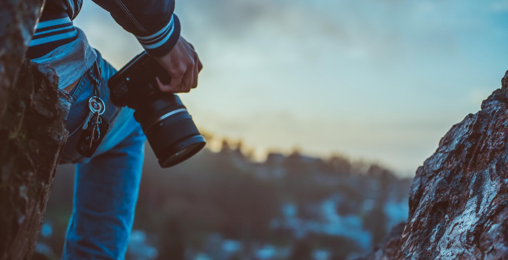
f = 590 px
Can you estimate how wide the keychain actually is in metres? 0.037
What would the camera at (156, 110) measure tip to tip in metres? 0.193
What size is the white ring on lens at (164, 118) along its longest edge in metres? 0.077
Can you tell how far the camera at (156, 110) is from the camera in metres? 1.015
